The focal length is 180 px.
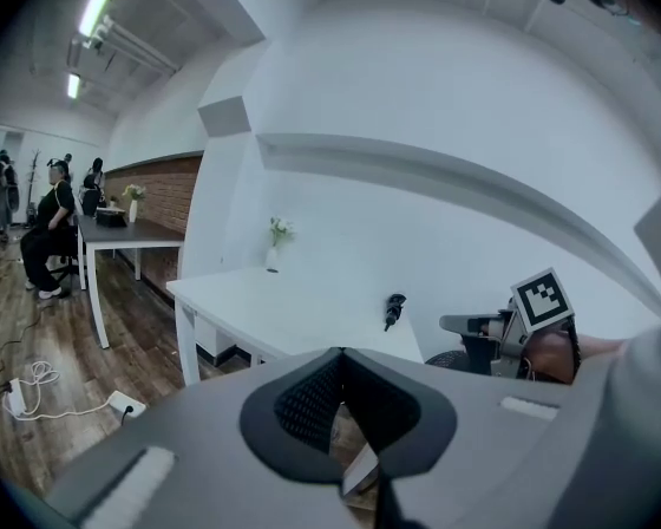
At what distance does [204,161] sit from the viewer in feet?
3.050

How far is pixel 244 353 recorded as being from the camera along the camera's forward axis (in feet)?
3.857

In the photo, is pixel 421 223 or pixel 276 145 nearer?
pixel 421 223

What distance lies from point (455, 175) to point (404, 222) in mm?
366

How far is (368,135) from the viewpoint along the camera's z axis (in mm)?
672

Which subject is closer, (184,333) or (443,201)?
(184,333)

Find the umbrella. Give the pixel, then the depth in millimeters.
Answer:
(396,309), 644 millimeters

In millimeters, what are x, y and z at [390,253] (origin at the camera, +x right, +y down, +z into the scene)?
(291, -55, 840)

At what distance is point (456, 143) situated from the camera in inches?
22.31

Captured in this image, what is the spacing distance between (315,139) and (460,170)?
0.734 meters

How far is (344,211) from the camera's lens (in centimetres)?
88.8

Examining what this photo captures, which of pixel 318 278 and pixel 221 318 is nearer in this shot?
pixel 221 318

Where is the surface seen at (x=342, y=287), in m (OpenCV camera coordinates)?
(0.064, 0.121, 0.920)

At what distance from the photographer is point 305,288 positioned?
79.9 cm

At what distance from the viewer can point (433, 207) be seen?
0.760 m

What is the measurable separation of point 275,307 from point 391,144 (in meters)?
0.810

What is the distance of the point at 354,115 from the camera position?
2.230 feet

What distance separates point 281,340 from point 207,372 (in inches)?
41.12
